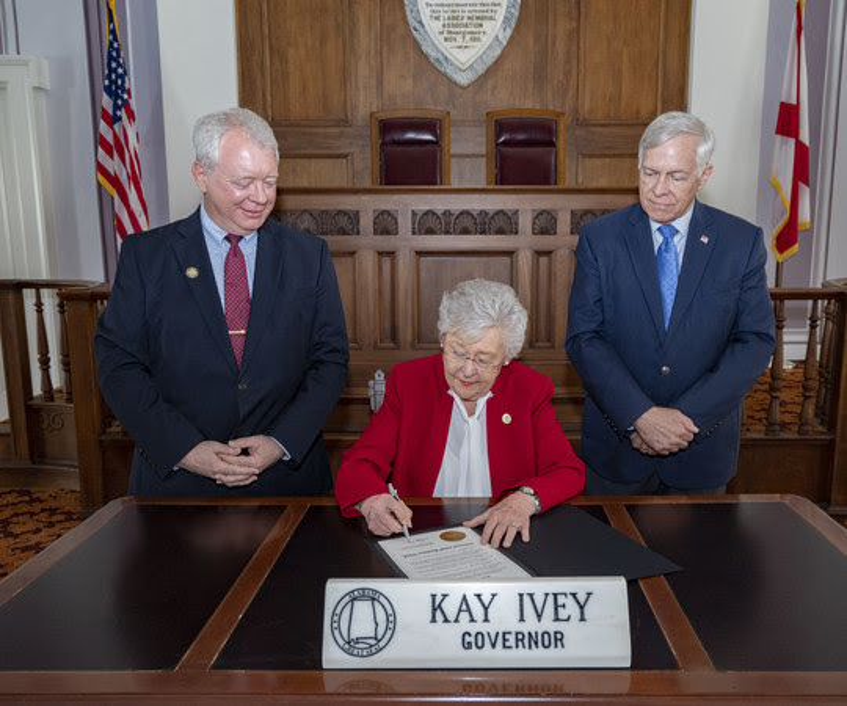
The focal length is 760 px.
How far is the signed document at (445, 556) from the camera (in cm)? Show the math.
Edges: (378, 542), (531, 574)
Physical size ≈ 28.7 cm
Size in the image = √((531 − 378)² + (574 − 542)²) = 156 px
Distance = focal length × physical size ÷ size in the image = 760 × 28.7 ÷ 156 = 139.8 cm
